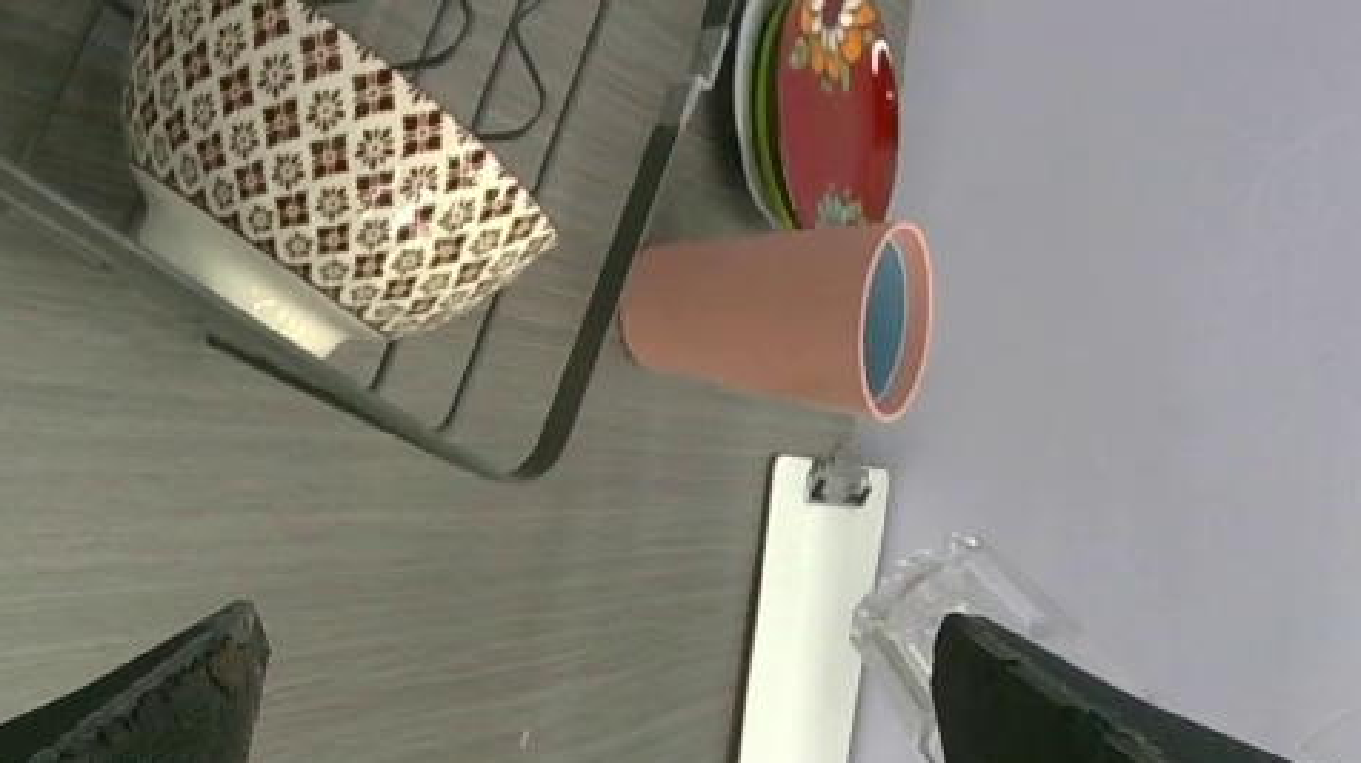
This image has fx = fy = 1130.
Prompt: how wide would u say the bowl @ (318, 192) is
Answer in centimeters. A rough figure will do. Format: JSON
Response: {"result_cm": 9}

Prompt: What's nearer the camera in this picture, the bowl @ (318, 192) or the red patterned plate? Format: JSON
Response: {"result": "bowl"}

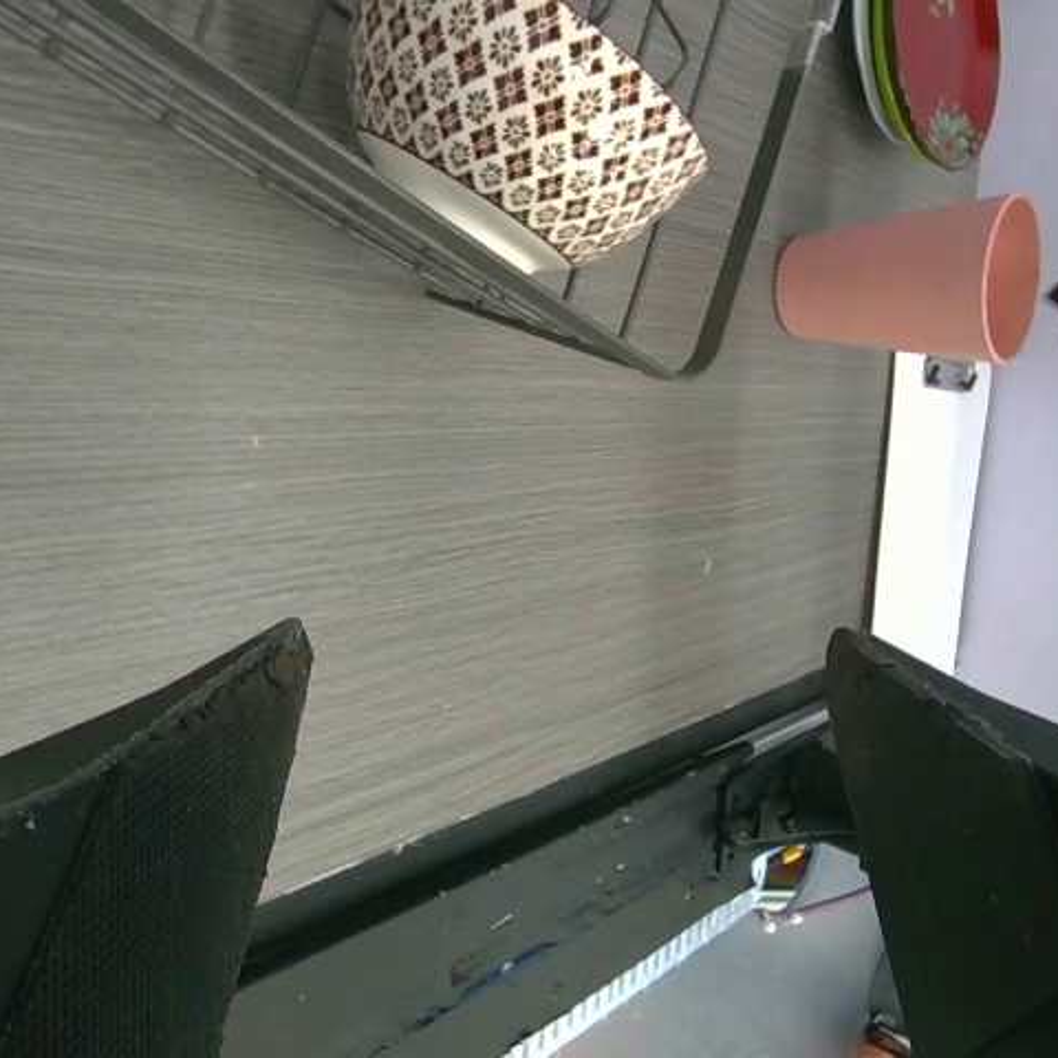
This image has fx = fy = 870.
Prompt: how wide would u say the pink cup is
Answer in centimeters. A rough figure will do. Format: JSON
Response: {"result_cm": 7}

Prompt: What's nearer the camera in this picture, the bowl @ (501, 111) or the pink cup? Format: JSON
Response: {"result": "bowl"}

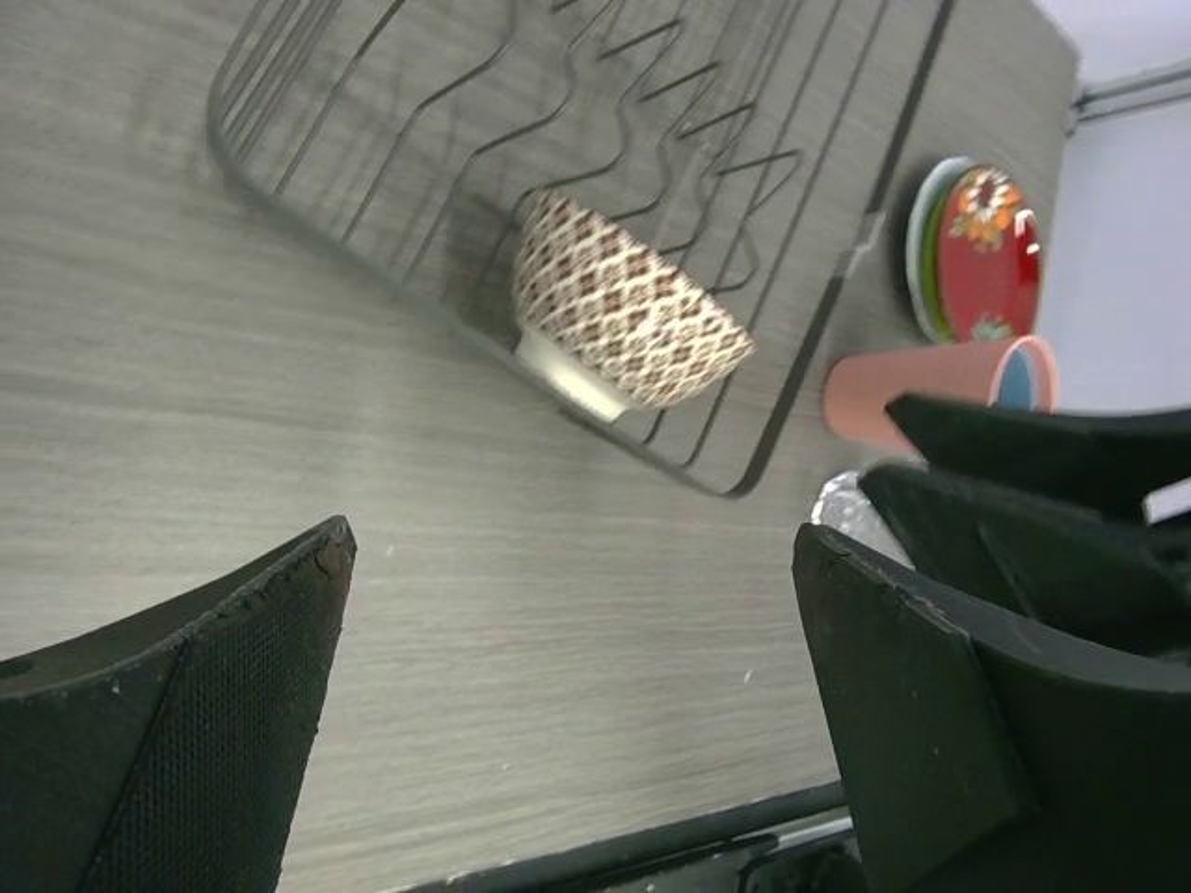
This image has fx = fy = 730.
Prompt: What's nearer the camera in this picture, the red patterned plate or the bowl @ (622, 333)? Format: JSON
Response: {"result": "bowl"}

